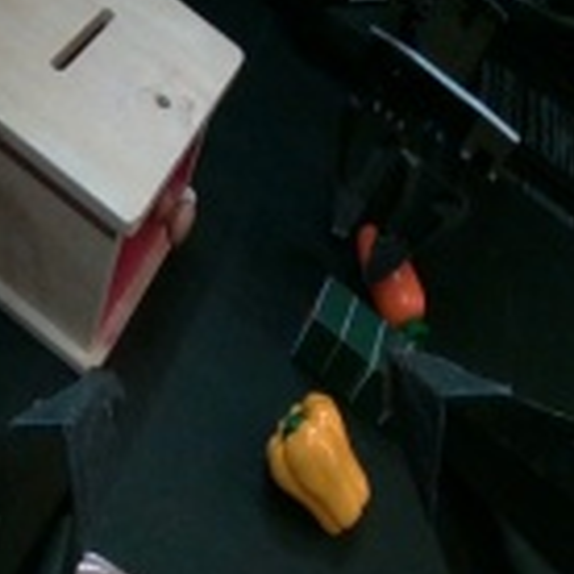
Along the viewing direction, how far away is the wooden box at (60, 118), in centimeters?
About 31.9cm.
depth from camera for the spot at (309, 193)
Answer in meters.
About 0.565m.
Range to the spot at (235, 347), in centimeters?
About 45.3cm.
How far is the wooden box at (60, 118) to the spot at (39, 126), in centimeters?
About 1.2cm.
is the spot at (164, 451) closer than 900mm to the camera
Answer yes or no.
Yes.
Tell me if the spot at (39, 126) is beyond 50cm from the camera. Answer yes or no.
No.
